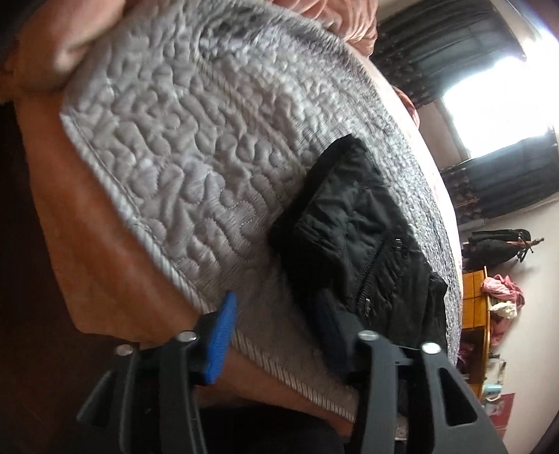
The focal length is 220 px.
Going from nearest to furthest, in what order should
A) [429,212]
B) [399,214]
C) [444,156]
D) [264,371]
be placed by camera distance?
[264,371] < [399,214] < [429,212] < [444,156]

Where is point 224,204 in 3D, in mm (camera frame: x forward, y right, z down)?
(159, -41, -17)

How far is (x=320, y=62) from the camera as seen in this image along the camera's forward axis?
1.142 feet

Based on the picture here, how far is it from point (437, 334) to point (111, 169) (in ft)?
1.83

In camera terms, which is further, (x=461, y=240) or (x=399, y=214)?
(x=461, y=240)

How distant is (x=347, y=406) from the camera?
0.18 meters

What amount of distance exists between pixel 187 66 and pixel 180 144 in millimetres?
101

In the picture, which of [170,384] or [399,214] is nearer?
[170,384]

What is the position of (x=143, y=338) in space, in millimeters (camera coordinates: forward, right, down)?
(121, -98, 80)

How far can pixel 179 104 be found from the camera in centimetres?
15.4

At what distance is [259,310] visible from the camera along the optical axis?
6.13 inches

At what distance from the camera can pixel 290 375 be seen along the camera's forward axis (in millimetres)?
156

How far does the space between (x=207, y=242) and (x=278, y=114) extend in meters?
0.16

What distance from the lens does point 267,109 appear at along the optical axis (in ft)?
0.68

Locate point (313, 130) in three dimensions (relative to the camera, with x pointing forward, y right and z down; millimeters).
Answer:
(234, 39, -112)

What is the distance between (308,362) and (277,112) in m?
0.25

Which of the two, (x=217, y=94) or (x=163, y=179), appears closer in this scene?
(x=163, y=179)

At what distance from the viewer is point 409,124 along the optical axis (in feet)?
3.14

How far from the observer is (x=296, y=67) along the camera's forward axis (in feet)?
0.89

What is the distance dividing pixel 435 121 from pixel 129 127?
366.6 cm

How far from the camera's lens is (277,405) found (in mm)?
168

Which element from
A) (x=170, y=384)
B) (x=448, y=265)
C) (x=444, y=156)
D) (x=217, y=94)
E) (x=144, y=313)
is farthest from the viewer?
(x=444, y=156)

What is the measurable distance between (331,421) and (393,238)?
23.3 centimetres
